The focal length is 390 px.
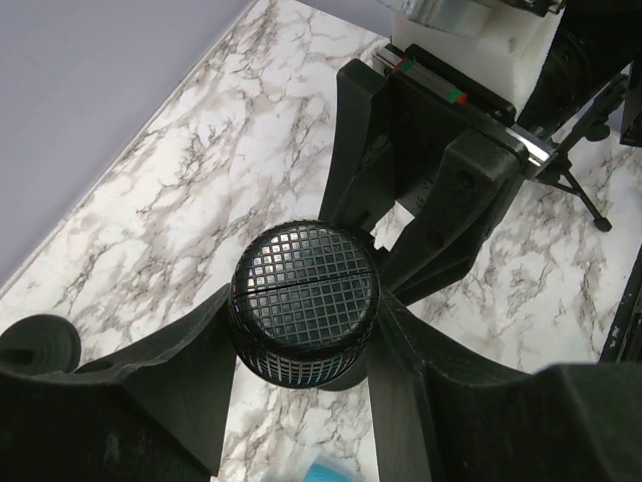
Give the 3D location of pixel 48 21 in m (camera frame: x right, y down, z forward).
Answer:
(-0.305, -0.248, 0.431)

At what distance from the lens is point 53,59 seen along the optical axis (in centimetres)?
45.4

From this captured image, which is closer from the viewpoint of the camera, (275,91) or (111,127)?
(111,127)

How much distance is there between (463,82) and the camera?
13.8 cm

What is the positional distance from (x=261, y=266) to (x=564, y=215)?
21.59 inches

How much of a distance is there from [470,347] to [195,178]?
0.443 metres

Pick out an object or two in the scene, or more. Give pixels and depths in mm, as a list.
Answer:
- microphone [306, 301]: 119 mm

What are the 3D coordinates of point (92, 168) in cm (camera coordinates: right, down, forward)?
(-34.0, -11.4, 57.3)

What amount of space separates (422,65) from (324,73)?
0.529 metres

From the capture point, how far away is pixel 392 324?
0.111 m

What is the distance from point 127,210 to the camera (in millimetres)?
563

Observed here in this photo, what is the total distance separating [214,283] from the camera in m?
0.521

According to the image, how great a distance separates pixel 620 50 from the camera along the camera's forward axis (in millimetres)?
173

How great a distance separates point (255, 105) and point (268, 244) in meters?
0.547

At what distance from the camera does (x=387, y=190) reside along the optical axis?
21.4 centimetres

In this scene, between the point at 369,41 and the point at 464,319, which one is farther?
the point at 369,41

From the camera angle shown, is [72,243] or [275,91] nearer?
[72,243]

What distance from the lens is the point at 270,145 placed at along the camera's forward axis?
1.936 ft
